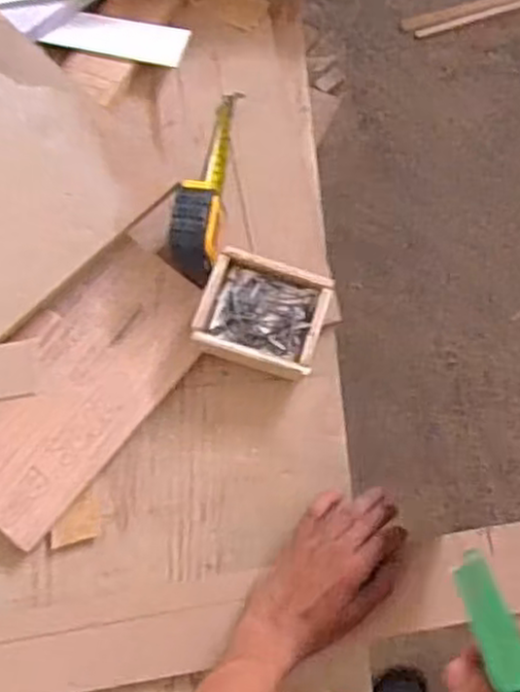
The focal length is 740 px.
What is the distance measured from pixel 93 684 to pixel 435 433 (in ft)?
3.135

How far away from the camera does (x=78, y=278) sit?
71.4cm

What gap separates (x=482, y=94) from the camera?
1630 millimetres

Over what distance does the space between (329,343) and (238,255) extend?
0.386ft

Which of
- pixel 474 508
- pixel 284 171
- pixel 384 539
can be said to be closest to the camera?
pixel 384 539

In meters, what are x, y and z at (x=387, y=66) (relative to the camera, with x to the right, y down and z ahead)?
(0.291, -0.638, 1.666)

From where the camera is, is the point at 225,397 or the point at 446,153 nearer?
the point at 225,397

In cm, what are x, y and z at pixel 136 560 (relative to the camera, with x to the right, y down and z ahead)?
(-10.8, 18.9, 66.2)

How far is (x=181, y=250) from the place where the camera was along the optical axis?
25.83 inches

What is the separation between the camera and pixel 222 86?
0.800 meters

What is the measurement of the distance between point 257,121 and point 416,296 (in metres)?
0.823

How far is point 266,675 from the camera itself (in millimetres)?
528

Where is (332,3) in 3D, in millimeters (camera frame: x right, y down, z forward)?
(169, -792, 1692)

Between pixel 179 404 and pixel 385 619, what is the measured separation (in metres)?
0.264

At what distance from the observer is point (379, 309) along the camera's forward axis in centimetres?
152.3

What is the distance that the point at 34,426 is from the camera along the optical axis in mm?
682

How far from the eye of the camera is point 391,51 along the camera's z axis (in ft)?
5.504

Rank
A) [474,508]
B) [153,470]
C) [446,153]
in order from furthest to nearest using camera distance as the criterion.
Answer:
[446,153], [474,508], [153,470]

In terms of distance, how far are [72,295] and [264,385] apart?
0.668ft

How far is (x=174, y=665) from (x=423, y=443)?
0.906m

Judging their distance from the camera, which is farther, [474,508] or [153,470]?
[474,508]

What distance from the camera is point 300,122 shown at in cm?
78.3

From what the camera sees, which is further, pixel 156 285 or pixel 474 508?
pixel 474 508
